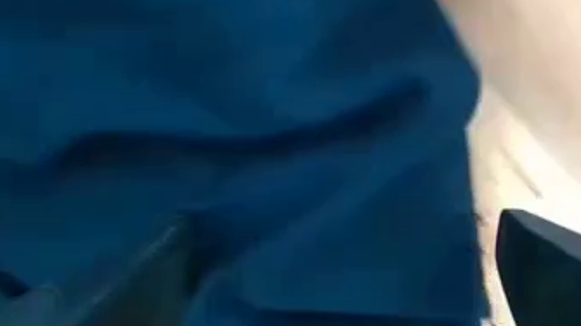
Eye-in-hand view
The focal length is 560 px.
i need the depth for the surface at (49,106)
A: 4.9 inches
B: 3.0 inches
A
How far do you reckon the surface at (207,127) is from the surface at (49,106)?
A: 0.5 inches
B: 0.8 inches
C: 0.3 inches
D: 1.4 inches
D
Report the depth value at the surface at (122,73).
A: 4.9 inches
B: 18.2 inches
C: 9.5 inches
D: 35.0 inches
A
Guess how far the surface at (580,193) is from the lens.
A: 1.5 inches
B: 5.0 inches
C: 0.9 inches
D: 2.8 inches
B
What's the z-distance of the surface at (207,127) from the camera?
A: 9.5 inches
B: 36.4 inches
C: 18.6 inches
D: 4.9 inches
D
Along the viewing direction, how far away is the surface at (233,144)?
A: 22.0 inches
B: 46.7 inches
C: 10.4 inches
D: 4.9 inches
D
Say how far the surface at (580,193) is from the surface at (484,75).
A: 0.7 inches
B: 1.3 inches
B
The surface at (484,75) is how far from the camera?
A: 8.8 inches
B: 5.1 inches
B
